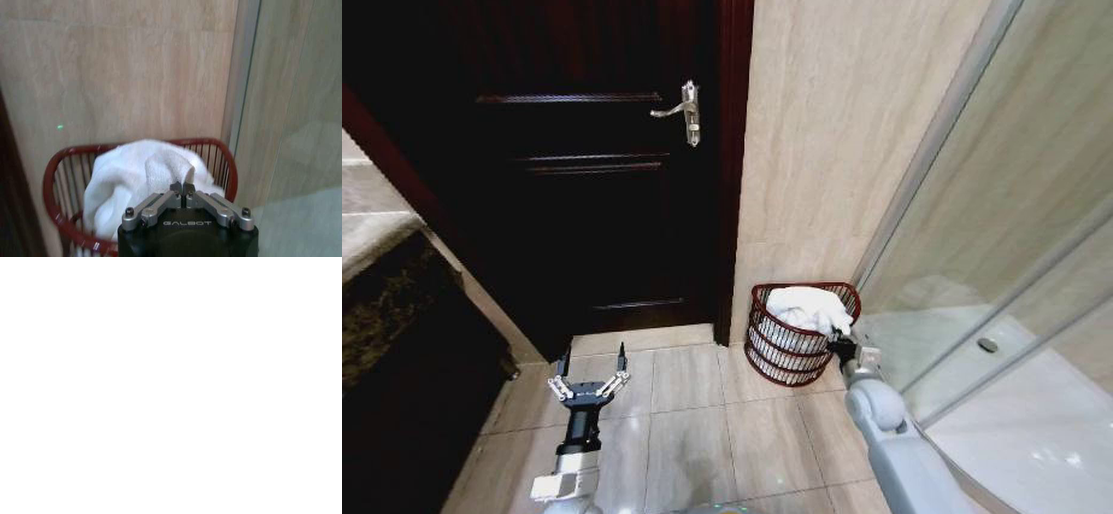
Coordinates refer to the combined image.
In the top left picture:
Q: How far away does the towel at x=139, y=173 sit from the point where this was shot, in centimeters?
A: 33.0 cm.
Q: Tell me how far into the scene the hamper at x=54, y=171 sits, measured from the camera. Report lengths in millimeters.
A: 346 mm.
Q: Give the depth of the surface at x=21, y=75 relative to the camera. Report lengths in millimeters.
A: 345 mm.
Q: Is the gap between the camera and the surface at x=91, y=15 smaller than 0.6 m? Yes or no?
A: Yes.
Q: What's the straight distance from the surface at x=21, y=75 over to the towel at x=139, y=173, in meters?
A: 0.280 m.
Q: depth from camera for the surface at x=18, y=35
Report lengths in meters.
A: 0.324 m.
